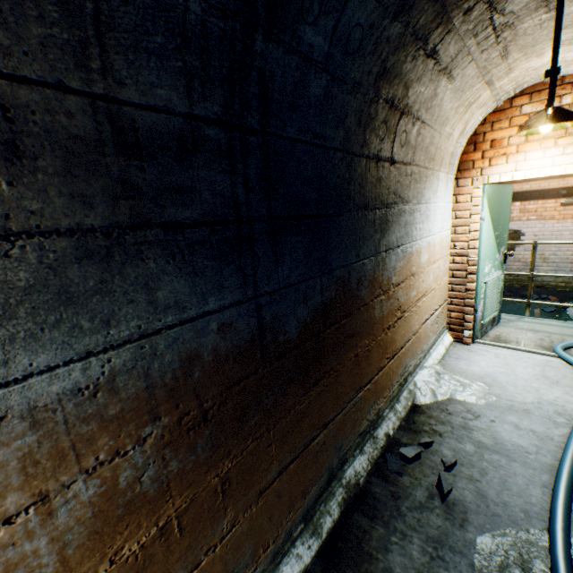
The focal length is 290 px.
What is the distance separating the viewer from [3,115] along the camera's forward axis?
2.03 feet

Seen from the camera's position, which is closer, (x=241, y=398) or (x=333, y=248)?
(x=241, y=398)

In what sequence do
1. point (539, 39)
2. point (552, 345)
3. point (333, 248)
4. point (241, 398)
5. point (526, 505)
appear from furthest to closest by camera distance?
1. point (552, 345)
2. point (539, 39)
3. point (526, 505)
4. point (333, 248)
5. point (241, 398)

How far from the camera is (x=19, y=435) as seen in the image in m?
0.70

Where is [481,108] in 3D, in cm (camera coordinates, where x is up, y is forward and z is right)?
(189, 304, 207)

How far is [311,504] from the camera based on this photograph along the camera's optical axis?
5.75 feet

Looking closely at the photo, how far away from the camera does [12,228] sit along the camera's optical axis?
65 centimetres

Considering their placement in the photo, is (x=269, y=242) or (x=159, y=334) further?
(x=269, y=242)

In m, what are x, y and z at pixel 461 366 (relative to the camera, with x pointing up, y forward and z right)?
(-0.97, 3.47, 2.12)

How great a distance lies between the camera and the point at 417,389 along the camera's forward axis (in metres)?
2.97

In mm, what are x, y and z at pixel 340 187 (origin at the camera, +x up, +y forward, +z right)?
(578, 1675, 317)

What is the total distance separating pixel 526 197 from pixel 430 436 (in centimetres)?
706

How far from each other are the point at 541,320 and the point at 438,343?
225cm

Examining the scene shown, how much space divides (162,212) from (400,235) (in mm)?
2093

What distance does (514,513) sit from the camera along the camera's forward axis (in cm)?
180

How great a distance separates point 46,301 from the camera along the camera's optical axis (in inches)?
28.0

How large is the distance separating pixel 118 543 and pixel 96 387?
529mm

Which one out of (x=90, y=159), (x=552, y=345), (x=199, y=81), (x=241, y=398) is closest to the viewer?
(x=90, y=159)

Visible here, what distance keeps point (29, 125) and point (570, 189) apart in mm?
8993

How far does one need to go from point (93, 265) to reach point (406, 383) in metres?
2.98

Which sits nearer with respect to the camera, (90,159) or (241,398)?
(90,159)

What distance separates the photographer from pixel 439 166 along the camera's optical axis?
305 centimetres

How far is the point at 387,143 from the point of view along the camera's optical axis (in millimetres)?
2018
